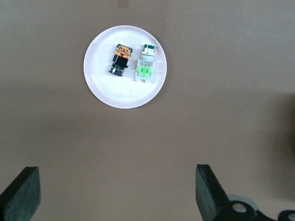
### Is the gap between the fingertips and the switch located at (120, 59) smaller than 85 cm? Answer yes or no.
yes

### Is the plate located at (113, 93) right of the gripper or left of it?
left

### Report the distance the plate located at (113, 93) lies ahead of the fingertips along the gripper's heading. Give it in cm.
around 44.3 cm

